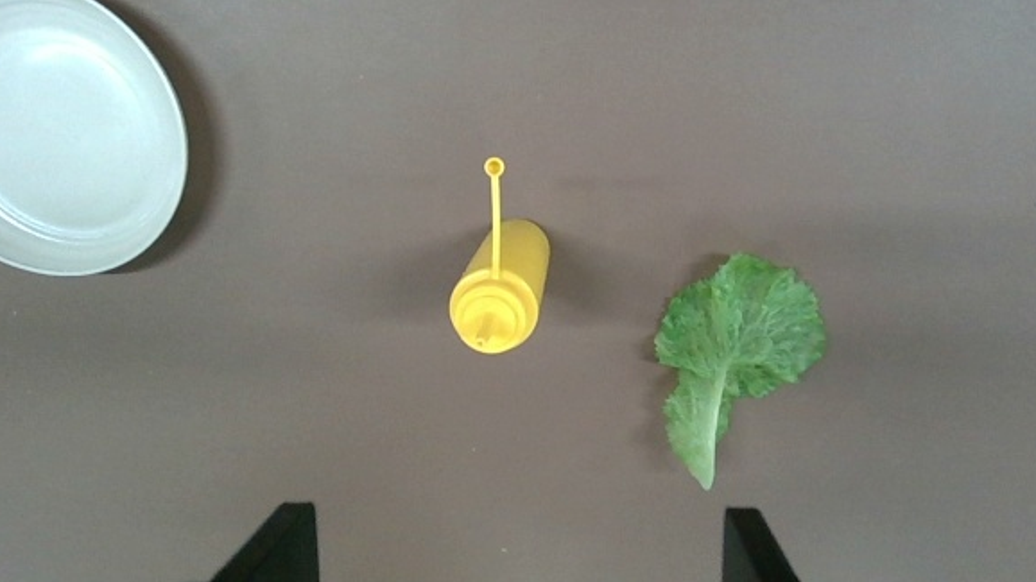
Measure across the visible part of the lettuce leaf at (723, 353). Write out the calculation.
Physical size ≈ 14.3 cm
Endpoints: (667, 420), (794, 272)
Apparent size = √((794 − 667)² + (420 − 272)²) = 195 px
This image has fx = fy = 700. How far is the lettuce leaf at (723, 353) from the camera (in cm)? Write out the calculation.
Depth = focal length × physical size ÷ apparent size = 700 × 14.3 ÷ 195 = 51.3 cm
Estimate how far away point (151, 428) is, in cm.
54.8
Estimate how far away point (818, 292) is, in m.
0.513
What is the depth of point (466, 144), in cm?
48.4
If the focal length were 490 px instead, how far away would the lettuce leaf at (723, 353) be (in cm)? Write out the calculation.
Depth = focal length × physical size ÷ apparent size = 490 × 14.3 ÷ 195 = 35.9 cm
